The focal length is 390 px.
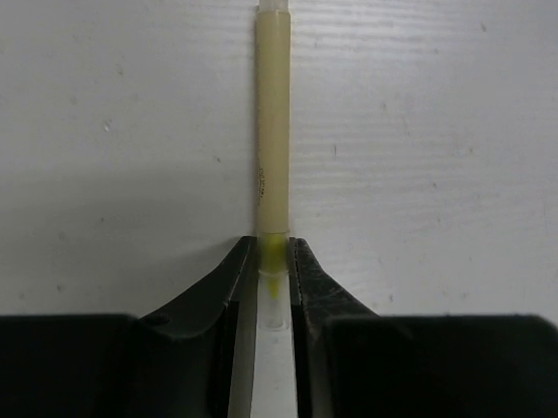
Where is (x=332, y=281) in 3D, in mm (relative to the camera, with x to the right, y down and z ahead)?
(13, 18, 98)

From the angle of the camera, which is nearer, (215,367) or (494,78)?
(215,367)

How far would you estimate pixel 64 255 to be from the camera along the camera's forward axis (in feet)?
0.47

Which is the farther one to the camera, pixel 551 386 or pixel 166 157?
pixel 166 157

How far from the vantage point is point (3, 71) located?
129 millimetres

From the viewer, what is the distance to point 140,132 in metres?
0.14

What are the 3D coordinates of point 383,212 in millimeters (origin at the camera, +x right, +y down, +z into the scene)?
(42, 1, 157)

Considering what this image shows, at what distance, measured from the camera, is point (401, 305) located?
0.549 ft

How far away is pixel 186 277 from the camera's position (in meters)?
0.15

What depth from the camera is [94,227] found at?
0.14 meters

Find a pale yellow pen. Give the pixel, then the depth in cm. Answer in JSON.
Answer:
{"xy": [272, 117], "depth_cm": 14.0}

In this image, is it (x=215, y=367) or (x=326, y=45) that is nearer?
(x=215, y=367)

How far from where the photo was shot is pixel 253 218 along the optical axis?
0.15 meters

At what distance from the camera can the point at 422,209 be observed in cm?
15.9

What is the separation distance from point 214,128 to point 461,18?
103 mm

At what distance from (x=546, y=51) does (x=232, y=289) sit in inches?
6.15

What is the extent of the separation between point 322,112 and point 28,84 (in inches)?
3.95

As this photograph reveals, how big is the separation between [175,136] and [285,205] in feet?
0.15
